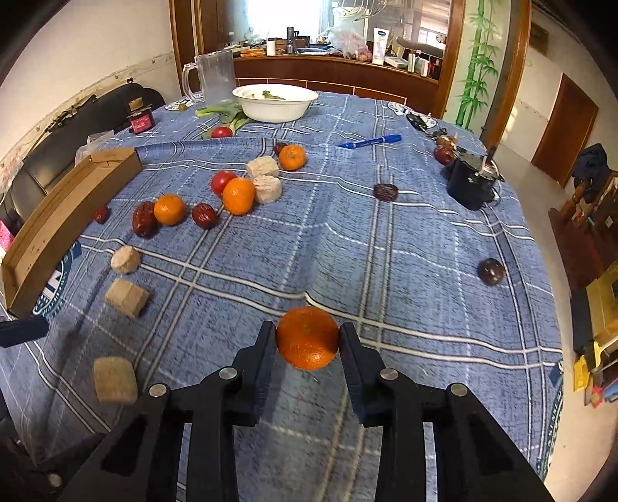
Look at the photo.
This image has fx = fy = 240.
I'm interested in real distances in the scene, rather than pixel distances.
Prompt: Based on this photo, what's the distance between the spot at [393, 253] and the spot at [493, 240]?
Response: 142 mm.

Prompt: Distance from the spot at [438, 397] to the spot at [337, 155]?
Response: 287 mm.

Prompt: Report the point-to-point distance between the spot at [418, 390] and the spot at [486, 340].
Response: 130 mm.

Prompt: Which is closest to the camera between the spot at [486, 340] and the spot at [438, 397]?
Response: The spot at [438, 397].

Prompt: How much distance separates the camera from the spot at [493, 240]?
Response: 208 mm.

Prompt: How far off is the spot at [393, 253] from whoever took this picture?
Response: 195 mm.

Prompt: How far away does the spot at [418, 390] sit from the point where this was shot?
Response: 67 mm.

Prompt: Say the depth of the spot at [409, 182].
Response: 258 mm.

